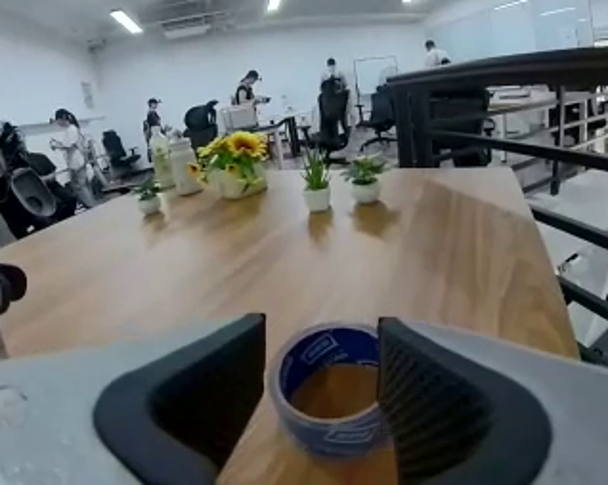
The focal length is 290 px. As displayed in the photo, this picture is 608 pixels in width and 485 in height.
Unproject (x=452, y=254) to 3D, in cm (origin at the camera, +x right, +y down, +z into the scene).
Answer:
(19.1, 2.1, 35.4)

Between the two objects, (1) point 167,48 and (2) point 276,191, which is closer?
(2) point 276,191

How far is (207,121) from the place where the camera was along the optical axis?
152.1 centimetres

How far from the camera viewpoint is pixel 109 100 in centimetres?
486.3

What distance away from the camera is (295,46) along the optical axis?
478.3 centimetres

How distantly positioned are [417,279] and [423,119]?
892 millimetres

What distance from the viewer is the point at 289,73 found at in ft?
16.146

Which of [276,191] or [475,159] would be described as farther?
[475,159]

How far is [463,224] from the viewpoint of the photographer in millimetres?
412

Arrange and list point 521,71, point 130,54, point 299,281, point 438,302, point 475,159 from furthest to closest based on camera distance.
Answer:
point 130,54 > point 475,159 > point 521,71 > point 299,281 > point 438,302

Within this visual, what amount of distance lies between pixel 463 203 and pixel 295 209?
12.84 inches

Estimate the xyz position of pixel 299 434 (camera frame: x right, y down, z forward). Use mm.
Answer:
(-4, 127, 181)

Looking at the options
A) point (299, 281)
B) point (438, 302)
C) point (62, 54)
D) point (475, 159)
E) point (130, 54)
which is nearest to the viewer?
point (438, 302)

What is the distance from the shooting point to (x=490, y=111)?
3.971ft

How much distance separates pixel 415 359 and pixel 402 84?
3.834 feet

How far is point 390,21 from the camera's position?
463.8 cm

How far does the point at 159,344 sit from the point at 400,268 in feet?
1.064

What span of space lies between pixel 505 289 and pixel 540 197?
2.145 metres

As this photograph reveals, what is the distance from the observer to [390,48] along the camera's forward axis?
15.565 ft

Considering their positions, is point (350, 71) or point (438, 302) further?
point (350, 71)

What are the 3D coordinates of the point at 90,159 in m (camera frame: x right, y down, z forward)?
(-3.544, -1.215, 4.069)

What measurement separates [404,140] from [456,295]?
1054 mm

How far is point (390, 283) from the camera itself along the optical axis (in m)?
0.335
